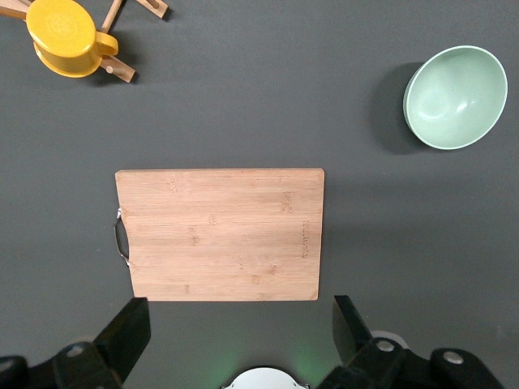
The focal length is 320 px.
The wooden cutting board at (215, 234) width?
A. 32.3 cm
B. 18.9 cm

A. 32.3 cm

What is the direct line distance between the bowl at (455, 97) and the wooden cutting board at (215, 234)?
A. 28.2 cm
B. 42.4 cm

B. 42.4 cm

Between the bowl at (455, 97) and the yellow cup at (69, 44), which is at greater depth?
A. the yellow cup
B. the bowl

B. the bowl

